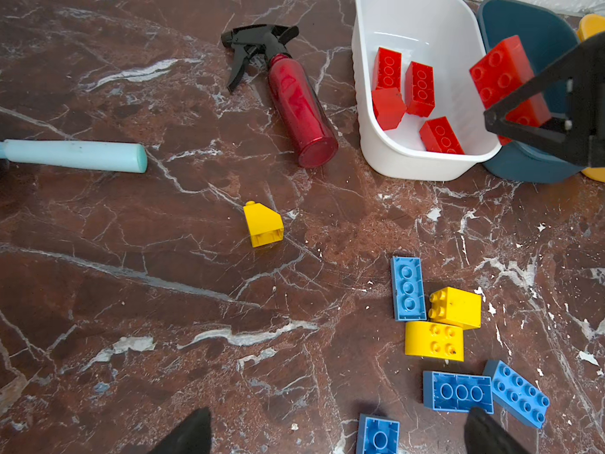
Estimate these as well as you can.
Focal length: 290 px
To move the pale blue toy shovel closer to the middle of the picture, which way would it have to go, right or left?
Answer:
right
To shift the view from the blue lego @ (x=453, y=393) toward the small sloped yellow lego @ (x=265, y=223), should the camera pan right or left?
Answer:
left
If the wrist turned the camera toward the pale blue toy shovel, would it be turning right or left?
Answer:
left
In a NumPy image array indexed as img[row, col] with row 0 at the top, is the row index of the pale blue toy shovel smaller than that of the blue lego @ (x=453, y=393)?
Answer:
yes
